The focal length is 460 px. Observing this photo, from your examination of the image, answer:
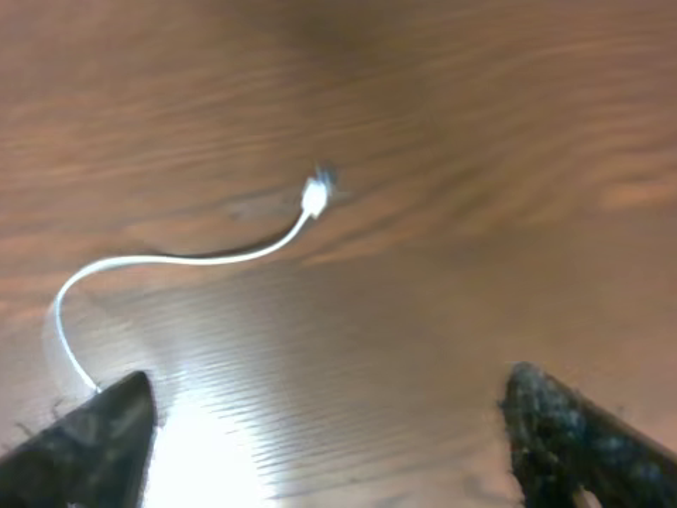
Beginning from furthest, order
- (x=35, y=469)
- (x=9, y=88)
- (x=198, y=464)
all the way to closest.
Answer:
(x=198, y=464)
(x=9, y=88)
(x=35, y=469)

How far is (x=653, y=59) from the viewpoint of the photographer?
35.8 centimetres

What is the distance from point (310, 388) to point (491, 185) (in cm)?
19.6

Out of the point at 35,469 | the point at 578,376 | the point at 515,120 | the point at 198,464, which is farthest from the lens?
the point at 578,376

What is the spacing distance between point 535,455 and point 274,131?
0.869 ft

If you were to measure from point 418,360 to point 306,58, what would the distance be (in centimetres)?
22.5

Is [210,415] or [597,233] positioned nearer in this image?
[210,415]

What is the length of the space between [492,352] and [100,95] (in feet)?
1.06

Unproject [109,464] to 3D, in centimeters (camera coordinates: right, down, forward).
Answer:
(-3.7, 3.4, 7.3)

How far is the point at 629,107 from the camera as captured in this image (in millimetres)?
357

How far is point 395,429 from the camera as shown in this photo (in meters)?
0.34

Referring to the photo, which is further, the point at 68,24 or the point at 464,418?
the point at 464,418

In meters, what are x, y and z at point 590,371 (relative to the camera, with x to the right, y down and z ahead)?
(0.199, 0.093, 0.369)

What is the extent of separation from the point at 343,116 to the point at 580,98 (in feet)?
0.60

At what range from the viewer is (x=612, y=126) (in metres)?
0.35

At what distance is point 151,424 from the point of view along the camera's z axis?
90mm

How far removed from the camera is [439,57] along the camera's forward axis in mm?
321

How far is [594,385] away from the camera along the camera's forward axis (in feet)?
1.22

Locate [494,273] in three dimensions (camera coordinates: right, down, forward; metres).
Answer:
(0.115, 0.014, 0.344)

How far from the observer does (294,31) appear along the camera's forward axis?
0.979ft

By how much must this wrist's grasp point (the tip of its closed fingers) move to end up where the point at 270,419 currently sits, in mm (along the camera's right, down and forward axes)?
(-44, 81, 222)

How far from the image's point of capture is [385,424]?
33.6 cm

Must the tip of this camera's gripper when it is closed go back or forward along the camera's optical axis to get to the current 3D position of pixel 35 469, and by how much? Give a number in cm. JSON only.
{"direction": "back", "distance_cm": 3.5}

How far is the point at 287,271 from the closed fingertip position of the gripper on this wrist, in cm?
21.9

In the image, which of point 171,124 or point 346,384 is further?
point 346,384

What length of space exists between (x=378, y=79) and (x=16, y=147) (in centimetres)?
23.4

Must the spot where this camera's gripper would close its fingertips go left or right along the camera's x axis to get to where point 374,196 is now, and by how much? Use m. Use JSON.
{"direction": "right", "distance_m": 0.029}
